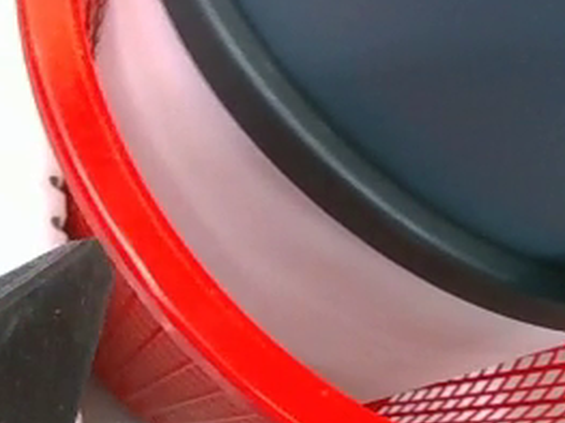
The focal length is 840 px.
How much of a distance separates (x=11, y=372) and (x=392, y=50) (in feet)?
0.226

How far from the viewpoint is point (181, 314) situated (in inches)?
6.20

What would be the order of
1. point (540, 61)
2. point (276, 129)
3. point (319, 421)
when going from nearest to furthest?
point (540, 61)
point (276, 129)
point (319, 421)

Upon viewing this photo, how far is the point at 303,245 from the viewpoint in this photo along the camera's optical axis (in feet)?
0.524

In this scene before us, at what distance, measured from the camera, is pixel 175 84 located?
0.517ft

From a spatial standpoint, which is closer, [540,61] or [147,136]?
[540,61]

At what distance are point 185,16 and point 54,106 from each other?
0.118 ft

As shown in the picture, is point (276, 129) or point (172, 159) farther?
point (172, 159)

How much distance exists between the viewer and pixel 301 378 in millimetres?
162

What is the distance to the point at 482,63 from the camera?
114mm

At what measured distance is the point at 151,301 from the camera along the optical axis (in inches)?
6.20

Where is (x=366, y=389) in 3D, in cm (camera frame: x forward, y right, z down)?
(21.3, 2.1, 4.5)

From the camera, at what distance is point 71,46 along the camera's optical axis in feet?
0.545

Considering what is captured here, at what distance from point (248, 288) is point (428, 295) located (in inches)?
1.64

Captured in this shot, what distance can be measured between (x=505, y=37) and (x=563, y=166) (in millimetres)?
25

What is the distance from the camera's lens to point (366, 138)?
0.137 metres

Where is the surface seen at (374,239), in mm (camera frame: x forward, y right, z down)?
(145, 16, 5)

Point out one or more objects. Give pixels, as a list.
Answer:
- red basket [334, 385]
